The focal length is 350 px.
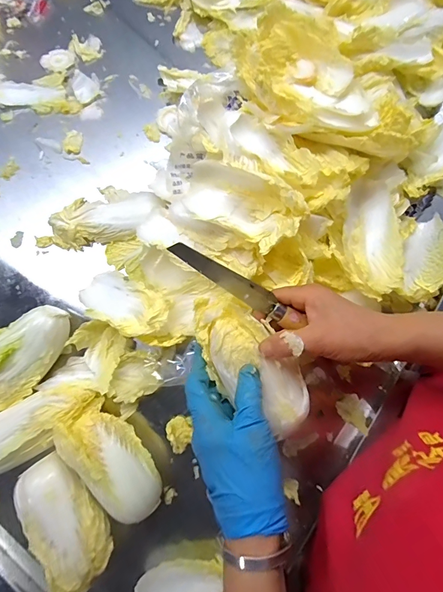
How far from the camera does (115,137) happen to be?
458mm

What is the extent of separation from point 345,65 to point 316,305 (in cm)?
30.3

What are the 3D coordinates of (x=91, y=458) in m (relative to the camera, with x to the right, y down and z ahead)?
(-0.122, 0.148, 0.362)

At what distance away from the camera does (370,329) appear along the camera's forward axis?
0.966 feet

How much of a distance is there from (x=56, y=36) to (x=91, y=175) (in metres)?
0.25

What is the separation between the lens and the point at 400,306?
41.1cm

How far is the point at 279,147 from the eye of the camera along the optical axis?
373mm

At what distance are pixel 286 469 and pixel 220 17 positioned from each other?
0.60m

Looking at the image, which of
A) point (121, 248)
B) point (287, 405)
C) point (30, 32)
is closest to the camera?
point (287, 405)

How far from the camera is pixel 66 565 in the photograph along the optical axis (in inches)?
14.07

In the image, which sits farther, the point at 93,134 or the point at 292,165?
the point at 93,134

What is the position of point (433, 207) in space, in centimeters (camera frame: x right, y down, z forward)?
(27.9, -11.8, 43.6)

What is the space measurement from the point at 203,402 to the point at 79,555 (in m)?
0.19

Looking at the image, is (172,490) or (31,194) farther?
(31,194)

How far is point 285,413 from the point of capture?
0.32 m

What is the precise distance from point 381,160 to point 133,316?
344 millimetres

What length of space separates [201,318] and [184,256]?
6.1cm

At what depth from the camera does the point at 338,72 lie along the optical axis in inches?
15.23

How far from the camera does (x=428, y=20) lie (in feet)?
1.34

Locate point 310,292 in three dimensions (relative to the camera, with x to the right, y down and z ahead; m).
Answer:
(0.081, -0.006, 0.316)

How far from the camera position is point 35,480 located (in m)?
0.37

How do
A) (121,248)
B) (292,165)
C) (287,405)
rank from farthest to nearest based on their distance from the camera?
(121,248), (292,165), (287,405)
